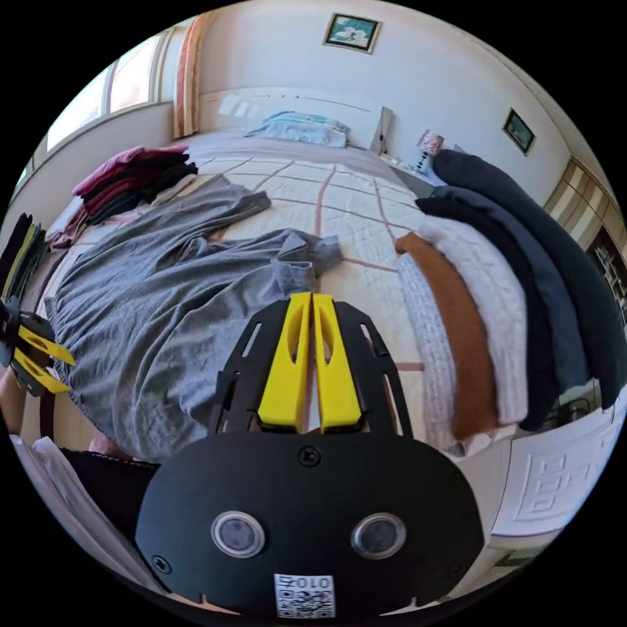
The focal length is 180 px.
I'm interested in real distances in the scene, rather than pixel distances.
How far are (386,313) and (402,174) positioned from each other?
214.5 centimetres

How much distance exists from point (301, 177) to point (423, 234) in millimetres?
594

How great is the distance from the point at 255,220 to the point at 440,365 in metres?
0.508

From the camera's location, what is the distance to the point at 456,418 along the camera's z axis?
18.5cm

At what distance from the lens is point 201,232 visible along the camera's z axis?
12.85 inches

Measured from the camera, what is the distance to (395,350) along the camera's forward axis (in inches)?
11.53

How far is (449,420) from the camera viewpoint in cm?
20.1

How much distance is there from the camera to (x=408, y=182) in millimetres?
1574

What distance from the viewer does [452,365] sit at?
0.743 ft

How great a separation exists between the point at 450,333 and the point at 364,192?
677 millimetres

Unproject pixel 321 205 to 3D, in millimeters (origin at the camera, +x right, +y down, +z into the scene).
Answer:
(22, -358, 508)

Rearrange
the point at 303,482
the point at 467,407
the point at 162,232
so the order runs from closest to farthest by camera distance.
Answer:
the point at 303,482
the point at 467,407
the point at 162,232

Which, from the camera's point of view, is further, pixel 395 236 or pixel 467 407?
pixel 395 236

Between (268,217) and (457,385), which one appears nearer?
(457,385)

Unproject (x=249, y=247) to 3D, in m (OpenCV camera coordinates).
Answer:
(-0.130, -0.142, 0.332)

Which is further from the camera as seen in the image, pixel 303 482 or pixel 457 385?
pixel 457 385

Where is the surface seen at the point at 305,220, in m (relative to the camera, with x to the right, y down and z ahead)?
(-0.025, -0.265, 0.447)

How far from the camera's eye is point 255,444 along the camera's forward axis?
0.152ft

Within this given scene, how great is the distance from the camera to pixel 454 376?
21.8 cm

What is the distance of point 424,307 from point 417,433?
215 mm

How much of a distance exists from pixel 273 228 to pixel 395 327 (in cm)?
35.7

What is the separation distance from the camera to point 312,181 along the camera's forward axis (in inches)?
24.09

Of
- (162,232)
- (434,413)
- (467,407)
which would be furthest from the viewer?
(162,232)
